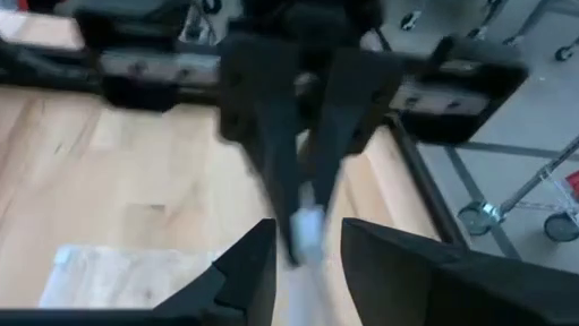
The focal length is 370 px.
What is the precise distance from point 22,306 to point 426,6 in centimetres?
344.4

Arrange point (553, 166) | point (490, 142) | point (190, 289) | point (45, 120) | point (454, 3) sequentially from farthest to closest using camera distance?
point (454, 3) → point (490, 142) → point (553, 166) → point (45, 120) → point (190, 289)

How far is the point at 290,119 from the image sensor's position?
5.23 inches

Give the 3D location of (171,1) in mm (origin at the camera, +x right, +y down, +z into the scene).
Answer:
(-50, -68, 155)

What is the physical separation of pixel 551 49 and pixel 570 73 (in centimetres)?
31.0

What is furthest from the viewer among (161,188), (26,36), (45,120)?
(26,36)

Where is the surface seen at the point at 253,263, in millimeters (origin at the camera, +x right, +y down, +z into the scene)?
(-8, 21, 75)

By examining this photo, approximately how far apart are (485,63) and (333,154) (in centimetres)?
9.2

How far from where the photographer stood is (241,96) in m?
0.148

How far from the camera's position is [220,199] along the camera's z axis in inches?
15.65

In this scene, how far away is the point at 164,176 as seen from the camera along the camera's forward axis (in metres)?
0.401

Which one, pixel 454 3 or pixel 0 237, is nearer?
pixel 0 237

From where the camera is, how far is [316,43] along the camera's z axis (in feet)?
0.498

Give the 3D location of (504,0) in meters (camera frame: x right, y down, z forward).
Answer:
(1.561, -1.181, 2.748)

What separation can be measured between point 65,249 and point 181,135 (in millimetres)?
188

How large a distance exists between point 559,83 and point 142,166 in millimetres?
3210

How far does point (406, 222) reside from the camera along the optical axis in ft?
1.450

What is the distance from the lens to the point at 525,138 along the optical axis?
6.830 ft

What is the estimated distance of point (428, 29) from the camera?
9.207 ft

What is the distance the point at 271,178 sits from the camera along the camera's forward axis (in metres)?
0.127

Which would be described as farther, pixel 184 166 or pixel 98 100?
pixel 98 100

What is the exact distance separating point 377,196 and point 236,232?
189 mm

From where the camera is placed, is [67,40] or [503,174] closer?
[67,40]
